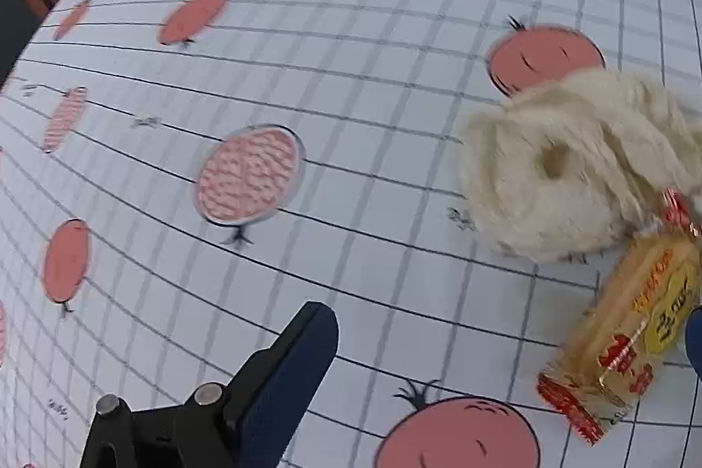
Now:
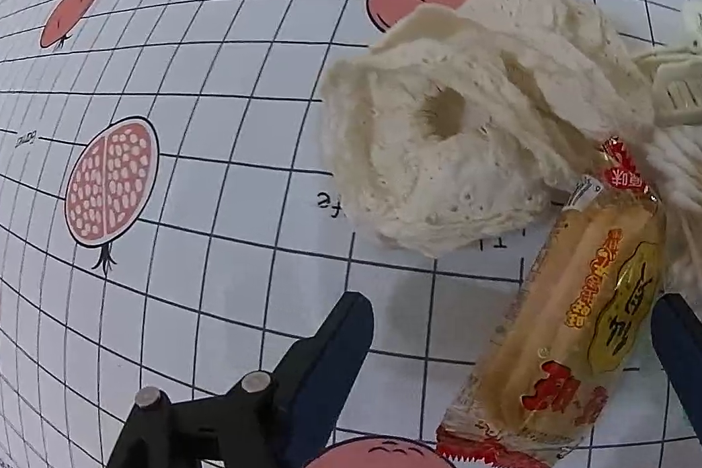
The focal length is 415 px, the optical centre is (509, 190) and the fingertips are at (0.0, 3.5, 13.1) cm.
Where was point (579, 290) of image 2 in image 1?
[642, 288]
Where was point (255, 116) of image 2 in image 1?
[394, 143]
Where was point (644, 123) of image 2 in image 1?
[695, 181]
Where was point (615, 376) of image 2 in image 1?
[659, 361]
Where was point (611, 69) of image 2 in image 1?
[674, 140]
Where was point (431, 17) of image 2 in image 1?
[550, 91]
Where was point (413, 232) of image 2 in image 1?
[528, 243]
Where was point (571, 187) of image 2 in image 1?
[641, 221]
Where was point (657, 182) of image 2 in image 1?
[700, 223]
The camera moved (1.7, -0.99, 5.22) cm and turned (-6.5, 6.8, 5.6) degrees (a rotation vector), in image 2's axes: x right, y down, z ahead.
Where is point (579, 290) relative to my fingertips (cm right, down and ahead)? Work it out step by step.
Same point in image 1: (642, 288)
Lens distortion: small
Corrected for the turn = (642, 288) rotated by (6.5, -6.8, -5.6) degrees = (594, 227)
Shift in y = 227 - 290 = -63 px
Pixels from centre = 227 - 190 = 37 px
Depth = (focal length · move down - pixels from centre · move ahead) / shift = (415 · (-0.99) - 37 · 5.22) / (-63) = (-410.85 - 193.14) / (-63) = -603.99 / (-63) = 9.6 cm
Right of the camera = (x - centre x) · depth / focal length = (579 - 509) · 9.6 / 415 = 1.6 cm
Down from the camera = (y - centre y) · depth / focal length = (290 - 190) · 9.6 / 415 = 2.3 cm
Offset = (right, down, depth) - fingertips = (1.6, 2.3, 9.6) - (0.0, 3.5, 13.1) = (1.6, -1.2, -3.5) cm
If I closed now, would that point be between the fingertips? no
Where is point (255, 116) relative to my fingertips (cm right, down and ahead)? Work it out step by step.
Same point in image 1: (394, 143)
Lens distortion: too large to triangulate
Estimated depth ≈ 14.2 cm
Right of the camera ≈ -10.2 cm
Down from the camera ≈ -3.0 cm
Offset = (right, down, depth) - fingertips = (-10.2, -3.0, 14.2) - (0.0, 3.5, 13.1) = (-10.2, -6.5, 1.1) cm
If I closed now, would that point be between the fingertips? no
